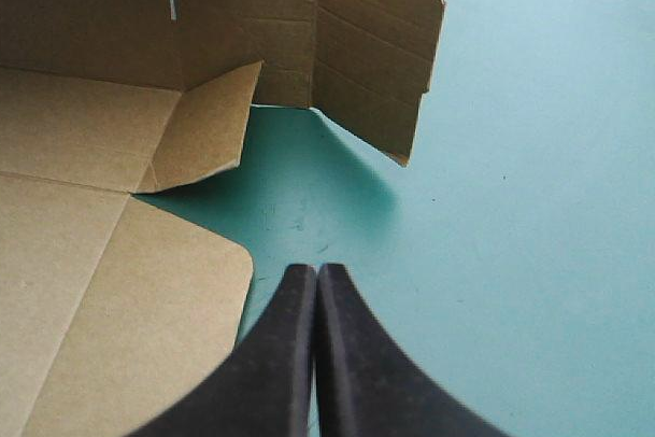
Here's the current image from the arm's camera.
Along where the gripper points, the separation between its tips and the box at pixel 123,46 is 0.291 m.
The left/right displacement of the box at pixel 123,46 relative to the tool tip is 0.138 m left.
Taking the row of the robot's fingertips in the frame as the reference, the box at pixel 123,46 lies above it.
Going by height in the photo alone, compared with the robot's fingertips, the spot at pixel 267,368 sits lower.
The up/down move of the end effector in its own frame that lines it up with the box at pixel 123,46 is 0.014 m up.
